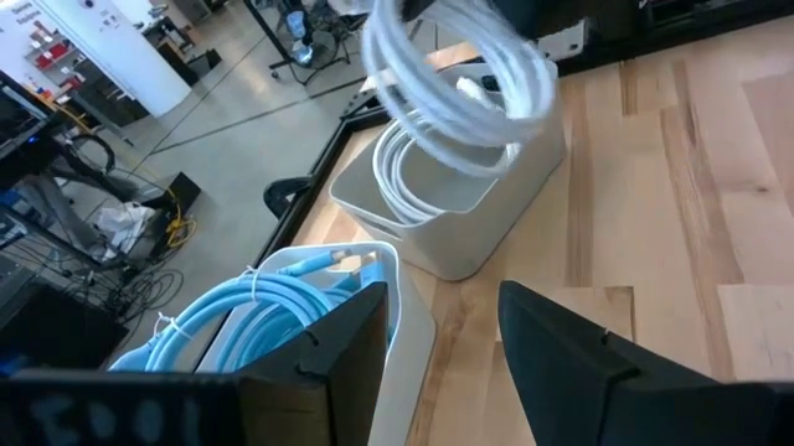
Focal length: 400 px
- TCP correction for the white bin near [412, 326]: Left: 0.2 cm, down: 10.3 cm.
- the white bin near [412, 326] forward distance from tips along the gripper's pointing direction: 13.9 cm.
